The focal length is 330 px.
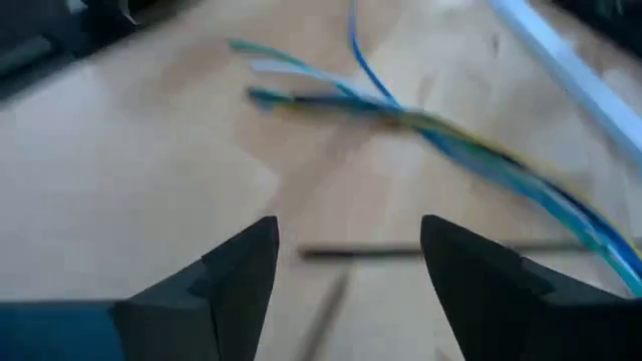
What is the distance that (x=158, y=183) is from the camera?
0.121 meters

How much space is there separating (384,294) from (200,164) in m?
0.092

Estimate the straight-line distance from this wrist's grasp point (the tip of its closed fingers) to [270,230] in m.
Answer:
0.029

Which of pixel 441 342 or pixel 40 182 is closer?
pixel 40 182

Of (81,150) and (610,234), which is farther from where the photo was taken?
(610,234)

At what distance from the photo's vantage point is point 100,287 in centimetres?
9.9

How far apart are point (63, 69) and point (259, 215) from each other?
9.8cm

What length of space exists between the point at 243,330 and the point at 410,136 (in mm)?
148

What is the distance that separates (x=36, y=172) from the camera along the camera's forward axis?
0.107 metres

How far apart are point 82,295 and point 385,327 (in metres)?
0.104

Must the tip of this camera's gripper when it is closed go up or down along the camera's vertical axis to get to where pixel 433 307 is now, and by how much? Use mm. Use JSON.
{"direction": "down", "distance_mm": 36}

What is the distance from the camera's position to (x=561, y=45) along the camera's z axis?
0.349 metres

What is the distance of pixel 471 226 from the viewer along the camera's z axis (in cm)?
17.3

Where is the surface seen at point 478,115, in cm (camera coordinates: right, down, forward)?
(11.4, -4.7, 23.0)

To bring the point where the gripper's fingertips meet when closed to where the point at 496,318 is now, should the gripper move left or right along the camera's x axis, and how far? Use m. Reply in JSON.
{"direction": "right", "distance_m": 0.026}

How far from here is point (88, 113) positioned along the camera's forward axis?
12.4cm

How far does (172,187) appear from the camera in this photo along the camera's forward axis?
0.123 metres

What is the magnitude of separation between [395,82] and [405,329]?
150 mm

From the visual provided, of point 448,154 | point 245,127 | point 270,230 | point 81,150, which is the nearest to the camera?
point 270,230

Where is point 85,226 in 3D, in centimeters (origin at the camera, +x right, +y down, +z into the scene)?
(-7.6, 1.5, 10.5)

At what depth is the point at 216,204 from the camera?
126 millimetres

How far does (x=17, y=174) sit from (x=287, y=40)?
5.65 inches

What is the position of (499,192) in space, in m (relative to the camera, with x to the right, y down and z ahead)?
(0.109, 0.006, 0.196)

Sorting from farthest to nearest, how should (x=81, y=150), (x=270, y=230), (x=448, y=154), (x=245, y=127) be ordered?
(x=448, y=154) → (x=245, y=127) → (x=81, y=150) → (x=270, y=230)

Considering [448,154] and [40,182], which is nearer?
[40,182]

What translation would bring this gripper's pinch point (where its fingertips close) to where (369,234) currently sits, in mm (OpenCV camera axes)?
(12, 5, 36)

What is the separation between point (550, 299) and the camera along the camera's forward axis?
0.056 meters
